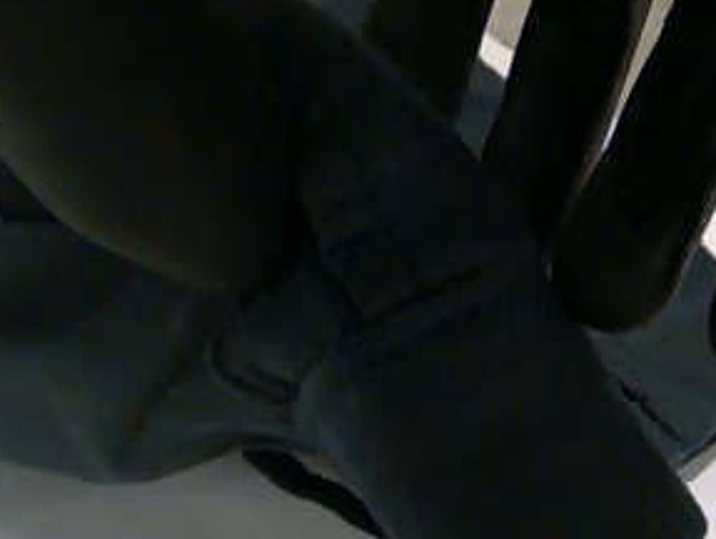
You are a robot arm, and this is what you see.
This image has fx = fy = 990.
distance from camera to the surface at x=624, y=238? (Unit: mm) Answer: The camera is 119 mm from the surface at x=624, y=238.
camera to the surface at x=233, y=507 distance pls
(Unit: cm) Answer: 25.8 cm from the camera.
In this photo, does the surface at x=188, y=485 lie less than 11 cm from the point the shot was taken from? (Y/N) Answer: N
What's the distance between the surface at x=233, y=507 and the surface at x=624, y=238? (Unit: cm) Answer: Estimated: 16.7 cm.
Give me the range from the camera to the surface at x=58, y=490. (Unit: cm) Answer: Its depth is about 24.3 cm.
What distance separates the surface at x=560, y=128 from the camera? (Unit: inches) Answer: About 5.3 in from the camera.
